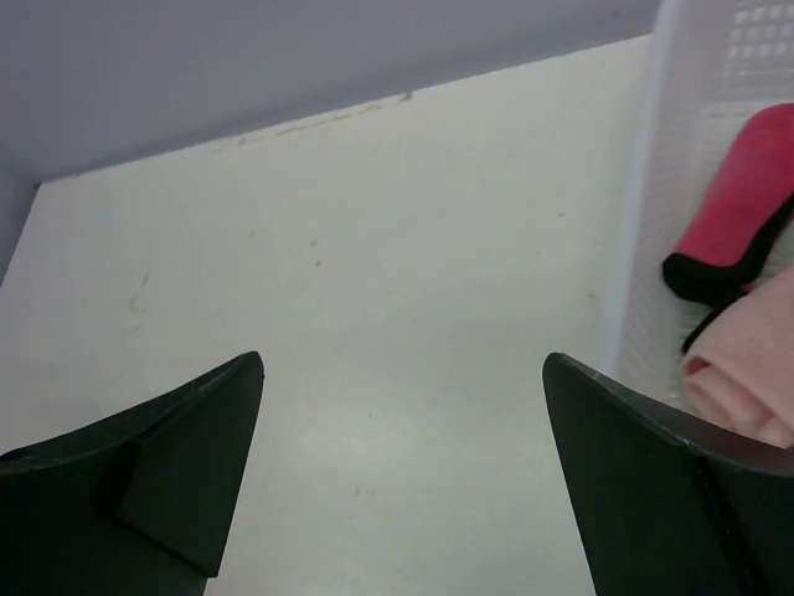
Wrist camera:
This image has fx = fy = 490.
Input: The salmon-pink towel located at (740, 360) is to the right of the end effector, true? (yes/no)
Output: Yes
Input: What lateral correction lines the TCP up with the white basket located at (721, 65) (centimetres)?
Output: 25.2 centimetres right
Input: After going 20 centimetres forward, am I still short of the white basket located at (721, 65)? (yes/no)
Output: Yes
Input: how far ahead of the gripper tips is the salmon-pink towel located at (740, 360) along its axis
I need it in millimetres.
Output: 61 millimetres
